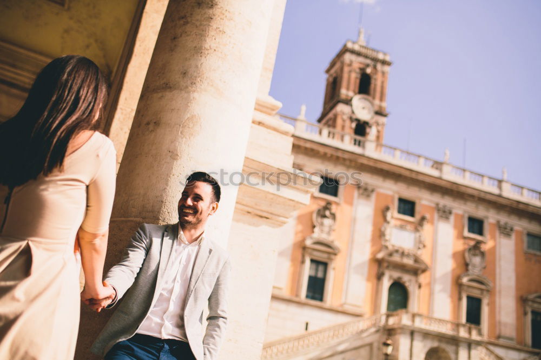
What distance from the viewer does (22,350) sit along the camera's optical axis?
3.97 feet

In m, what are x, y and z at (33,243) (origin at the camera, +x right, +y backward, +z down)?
(-0.68, -1.30, 0.18)

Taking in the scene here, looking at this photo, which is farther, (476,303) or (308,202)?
(476,303)

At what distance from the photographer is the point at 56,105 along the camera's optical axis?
4.65 feet

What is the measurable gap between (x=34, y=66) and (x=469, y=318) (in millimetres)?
24015

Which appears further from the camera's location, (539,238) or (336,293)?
(539,238)

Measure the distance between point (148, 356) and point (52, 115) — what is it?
105 cm

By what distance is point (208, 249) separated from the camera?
216 centimetres

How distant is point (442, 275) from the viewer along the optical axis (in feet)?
76.8

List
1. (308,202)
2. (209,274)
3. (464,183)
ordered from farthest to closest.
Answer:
(464,183) > (308,202) > (209,274)

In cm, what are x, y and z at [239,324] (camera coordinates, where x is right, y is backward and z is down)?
(-21, -312, 100)

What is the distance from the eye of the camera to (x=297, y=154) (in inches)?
904

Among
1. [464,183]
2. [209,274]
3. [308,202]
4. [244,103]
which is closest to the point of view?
[209,274]

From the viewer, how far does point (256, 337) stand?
10.2 ft

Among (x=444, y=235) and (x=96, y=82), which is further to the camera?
(x=444, y=235)

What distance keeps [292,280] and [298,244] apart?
5.75 ft

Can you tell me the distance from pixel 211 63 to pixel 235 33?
295 mm

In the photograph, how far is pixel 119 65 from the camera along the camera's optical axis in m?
4.26

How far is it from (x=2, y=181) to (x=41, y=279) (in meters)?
0.33

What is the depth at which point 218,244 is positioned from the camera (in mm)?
2367

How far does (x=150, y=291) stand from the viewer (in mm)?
1981

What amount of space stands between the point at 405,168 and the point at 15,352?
950 inches

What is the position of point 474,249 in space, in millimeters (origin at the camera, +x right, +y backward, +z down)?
(10953, -24234, 3728)
